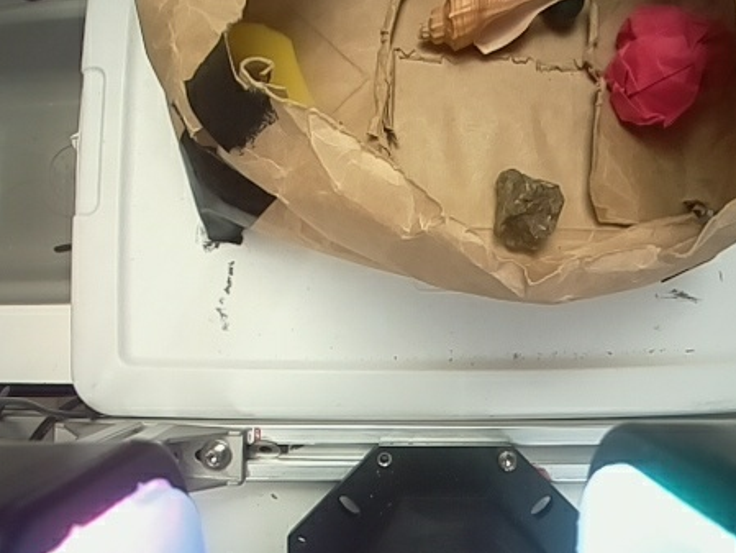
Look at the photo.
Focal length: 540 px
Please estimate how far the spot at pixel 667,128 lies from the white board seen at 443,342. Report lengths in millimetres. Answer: ~161 mm
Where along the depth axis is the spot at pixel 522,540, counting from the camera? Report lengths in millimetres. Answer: ~229 mm
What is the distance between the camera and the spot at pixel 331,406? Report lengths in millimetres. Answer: ~285 mm
